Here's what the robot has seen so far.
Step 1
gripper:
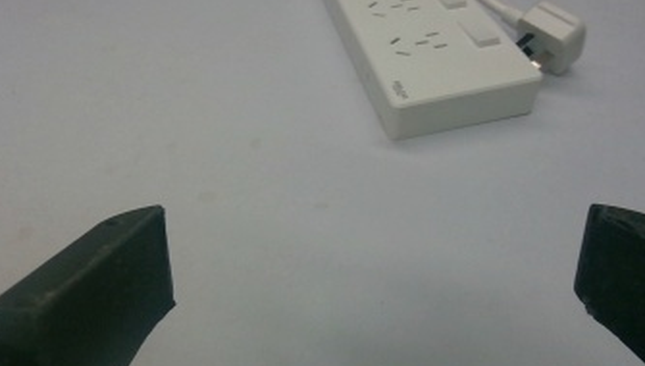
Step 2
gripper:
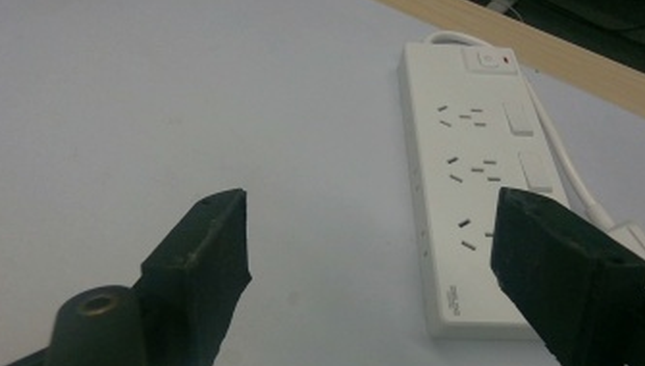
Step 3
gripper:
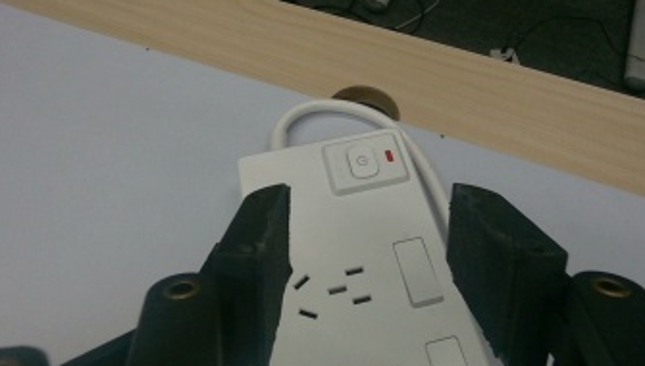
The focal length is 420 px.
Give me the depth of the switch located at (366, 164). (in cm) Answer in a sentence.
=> In this image, the depth of the switch located at (366, 164) is roughly 20.3cm.
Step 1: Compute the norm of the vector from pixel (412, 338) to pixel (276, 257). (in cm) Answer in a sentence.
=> A string stretched from pixel (412, 338) to pixel (276, 257) would measure 6.8cm.
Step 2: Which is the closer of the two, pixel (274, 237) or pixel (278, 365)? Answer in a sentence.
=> Of the two, pixel (274, 237) and pixel (278, 365), the one nearest the camera is pixel (278, 365).
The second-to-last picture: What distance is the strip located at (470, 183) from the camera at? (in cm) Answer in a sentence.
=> The z-distance from the camera to the strip located at (470, 183) is 24.4cm.
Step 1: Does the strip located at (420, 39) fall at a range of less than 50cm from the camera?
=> Yes.
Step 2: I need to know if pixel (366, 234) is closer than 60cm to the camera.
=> Yes.
